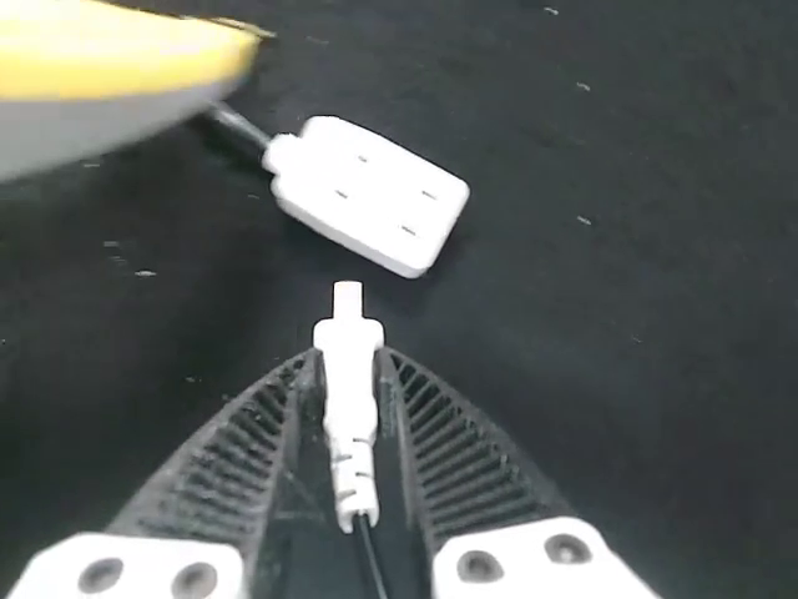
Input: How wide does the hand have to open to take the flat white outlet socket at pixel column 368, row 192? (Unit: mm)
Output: about 31 mm
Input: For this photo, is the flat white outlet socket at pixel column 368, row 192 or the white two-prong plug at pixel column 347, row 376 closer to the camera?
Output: the white two-prong plug
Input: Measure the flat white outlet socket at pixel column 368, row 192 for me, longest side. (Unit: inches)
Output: about 2.3 in
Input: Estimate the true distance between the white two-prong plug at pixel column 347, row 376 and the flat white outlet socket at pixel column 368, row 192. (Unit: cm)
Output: about 5.5 cm
